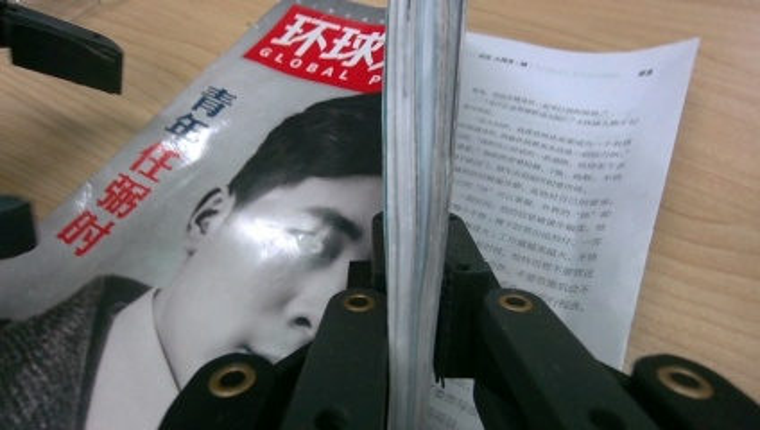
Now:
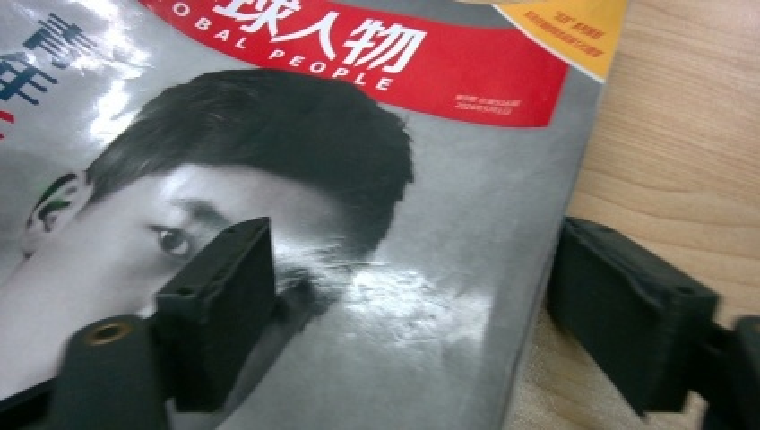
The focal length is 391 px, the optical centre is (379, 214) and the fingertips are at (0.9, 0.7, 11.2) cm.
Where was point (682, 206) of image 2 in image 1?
[719, 236]
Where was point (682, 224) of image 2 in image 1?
[718, 252]
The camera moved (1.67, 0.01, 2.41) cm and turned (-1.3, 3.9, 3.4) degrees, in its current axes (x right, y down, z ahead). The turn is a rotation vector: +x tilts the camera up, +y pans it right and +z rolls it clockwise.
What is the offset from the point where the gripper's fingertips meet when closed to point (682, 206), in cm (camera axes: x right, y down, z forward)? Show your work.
Match in image 1: (719, 236)
Lens distortion: small
With the camera's turn undone = (719, 236) rotated by (1.3, -3.9, -3.4) degrees = (675, 208)
Shift in x = 675 − 682 = -7 px, too small to triangulate
Estimated depth ≈ 11.2 cm
Right of the camera = (x − centre x) × depth / focal length = (682 − 379) × 11.2 / 391 = 8.7 cm
Down from the camera = (y − centre y) × depth / focal length = (206 − 214) × 11.2 / 391 = -0.2 cm
From the fingertips = (right, down, depth) − fingertips = (8.7, -0.2, 11.2) − (0.9, 0.7, 11.2) = (7.8, -0.9, 0.0) cm
Would the fingertips close on that exact spot? no
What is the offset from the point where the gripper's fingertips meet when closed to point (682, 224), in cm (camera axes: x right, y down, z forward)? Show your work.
Match in image 1: (718, 252)
Lens distortion: small
With the camera's turn undone = (718, 252) rotated by (1.3, -3.9, -3.4) degrees = (675, 223)
Shift in x = 675 − 682 = -7 px, too small to triangulate
Estimated depth ≈ 10.9 cm
Right of the camera = (x − centre x) × depth / focal length = (682 − 379) × 10.9 / 391 = 8.4 cm
Down from the camera = (y − centre y) × depth / focal length = (224 − 214) × 10.9 / 391 = 0.3 cm
From the fingertips = (right, down, depth) − fingertips = (8.4, 0.3, 10.9) − (0.9, 0.7, 11.2) = (7.5, -0.4, -0.3) cm
Would the fingertips close on that exact spot? no
